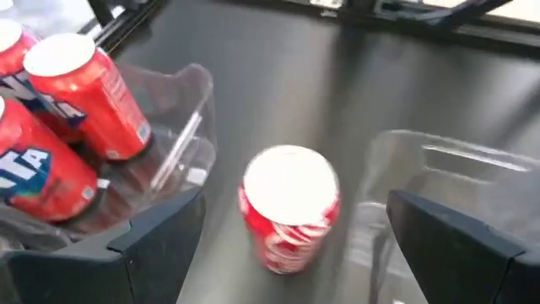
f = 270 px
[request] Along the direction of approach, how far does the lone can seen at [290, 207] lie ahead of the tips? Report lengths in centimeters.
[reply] 4.6cm
